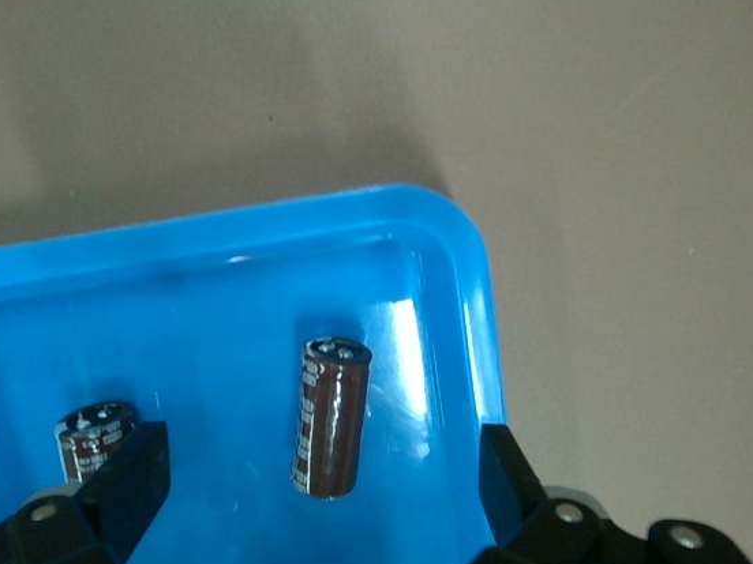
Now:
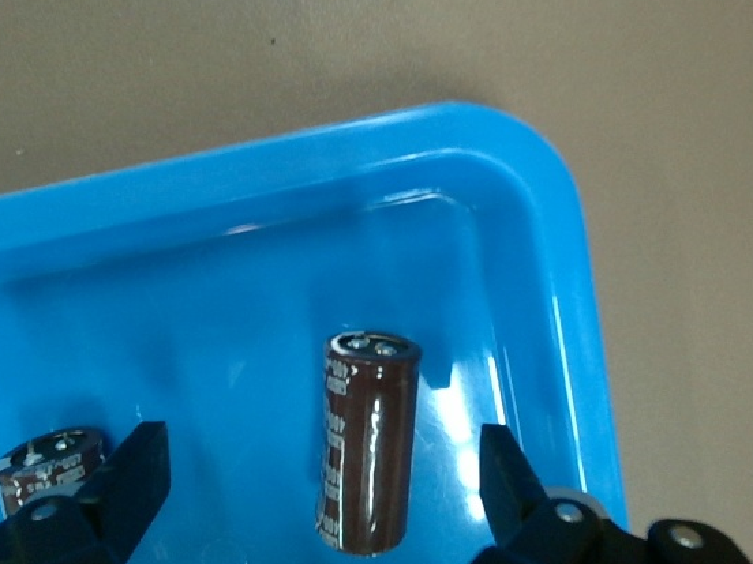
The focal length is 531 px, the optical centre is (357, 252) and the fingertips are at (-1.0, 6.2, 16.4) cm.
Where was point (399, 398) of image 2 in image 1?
[353, 390]
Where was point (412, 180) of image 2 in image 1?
[371, 231]
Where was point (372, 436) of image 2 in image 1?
[333, 416]
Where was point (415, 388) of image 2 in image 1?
[366, 382]
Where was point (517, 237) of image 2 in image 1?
[444, 279]
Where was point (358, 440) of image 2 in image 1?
[323, 418]
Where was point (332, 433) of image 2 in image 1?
[304, 413]
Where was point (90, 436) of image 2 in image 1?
[123, 409]
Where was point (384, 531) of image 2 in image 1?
[339, 482]
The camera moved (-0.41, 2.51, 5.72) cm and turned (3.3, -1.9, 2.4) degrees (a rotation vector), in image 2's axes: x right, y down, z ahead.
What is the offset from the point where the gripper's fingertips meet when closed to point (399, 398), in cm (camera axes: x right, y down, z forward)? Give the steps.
In image 1: (353, 390)
Lens distortion: small
With the camera's turn undone = (353, 390) rotated by (-3.3, 1.9, -2.4) degrees = (377, 423)
Parallax in y = 423 − 398 = 25 px
Pixels from centre = 423 − 252 = 171 px
Depth = (focal length × move down − pixels from centre × move ahead) ÷ parallax = (531 × 2.51 − 171 × 5.72) ÷ 25 = (1332.81 − 978.12) ÷ 25 = 354.69 ÷ 25 = 14.2 cm
Right of the camera = (x − centre x) × depth ÷ focal length = (399 − 357) × 14.2 ÷ 531 = 1.1 cm
Down from the camera = (y − centre y) × depth ÷ focal length = (398 − 252) × 14.2 ÷ 531 = 3.9 cm
Offset = (right, down, depth) − fingertips = (1.1, 3.9, 14.2) − (-1.0, 6.2, 16.4) = (2.1, -2.3, -2.2) cm
Would closing now pinch that exact spot? no
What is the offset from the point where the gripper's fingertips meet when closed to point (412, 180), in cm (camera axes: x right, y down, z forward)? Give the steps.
In image 1: (371, 231)
Lens distortion: small
With the camera's turn undone = (371, 231) rotated by (-3.3, 1.9, -2.4) degrees = (388, 261)
Parallax in y = 261 − 180 = 81 px
Pixels from centre = 261 − 252 = 9 px
Depth = (focal length × move down − pixels from centre × move ahead) ÷ parallax = (531 × 2.51 − 9 × 5.72) ÷ 81 = (1332.81 − 51.48) ÷ 81 = 1281.33 ÷ 81 = 15.8 cm
Right of the camera = (x − centre x) × depth ÷ focal length = (412 − 357) × 15.8 ÷ 531 = 1.6 cm
Down from the camera = (y − centre y) × depth ÷ focal length = (180 − 252) × 15.8 ÷ 531 = -2.1 cm
Offset = (right, down, depth) − fingertips = (1.6, -2.1, 15.8) − (-1.0, 6.2, 16.4) = (2.6, -8.3, -0.6) cm
Would closing now pinch that exact spot? no
